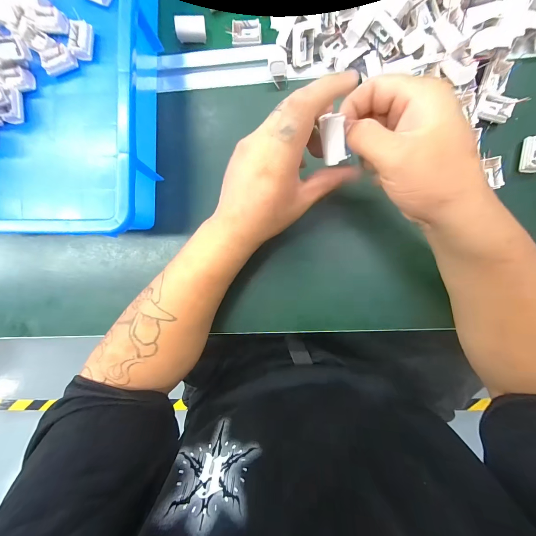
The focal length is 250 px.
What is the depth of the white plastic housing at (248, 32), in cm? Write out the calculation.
Edge pixels: (231, 32), (261, 32)
Physical span ~ 3.5 cm
Apparent span = 261 - 231 = 30 px
Depth = focal length * physical span / apparent span = 250 * 3.5 / 30 = 29.2 cm
